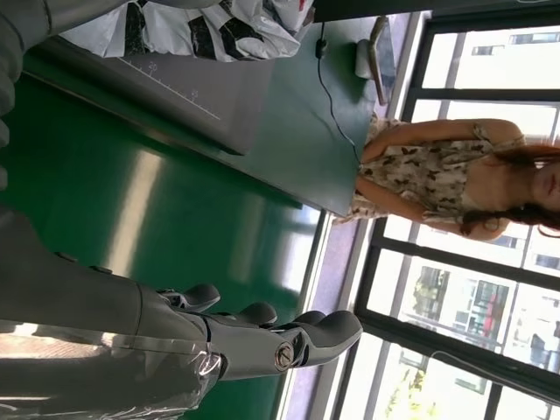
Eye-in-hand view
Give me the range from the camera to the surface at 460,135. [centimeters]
About 109.6 cm.
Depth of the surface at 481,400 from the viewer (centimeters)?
I'd say 245.0 cm.
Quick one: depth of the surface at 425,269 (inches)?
Its depth is about 109.8 in.
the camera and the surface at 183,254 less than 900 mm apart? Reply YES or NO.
YES
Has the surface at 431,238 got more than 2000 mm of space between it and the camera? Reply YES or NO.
YES
